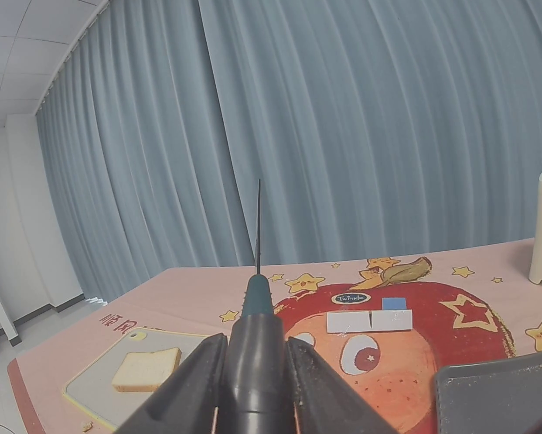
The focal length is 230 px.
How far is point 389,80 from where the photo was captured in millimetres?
758

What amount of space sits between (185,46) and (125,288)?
2.08 metres

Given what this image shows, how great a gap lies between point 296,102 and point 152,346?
1012mm

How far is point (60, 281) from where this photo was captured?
2303 millimetres

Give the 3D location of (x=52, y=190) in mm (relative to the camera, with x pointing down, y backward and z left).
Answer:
(-380, -2245, 2902)

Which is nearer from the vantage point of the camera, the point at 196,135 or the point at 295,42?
the point at 295,42

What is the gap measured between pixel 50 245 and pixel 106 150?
2052 millimetres

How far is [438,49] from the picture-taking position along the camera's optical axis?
64.4 centimetres

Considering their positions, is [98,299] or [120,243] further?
[98,299]

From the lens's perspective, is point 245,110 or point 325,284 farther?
point 245,110

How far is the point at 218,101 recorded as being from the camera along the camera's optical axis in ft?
3.48

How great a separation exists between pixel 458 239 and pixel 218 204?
1.16 meters

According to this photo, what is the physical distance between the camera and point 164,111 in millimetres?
1204

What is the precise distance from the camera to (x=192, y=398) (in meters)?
0.05

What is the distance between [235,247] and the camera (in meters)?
1.19

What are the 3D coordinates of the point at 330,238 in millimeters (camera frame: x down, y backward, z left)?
(100, -1029, -276)

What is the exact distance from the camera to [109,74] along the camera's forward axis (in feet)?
4.42

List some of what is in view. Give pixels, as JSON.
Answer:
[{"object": "shallow dark grey plate", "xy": [502, 408]}]
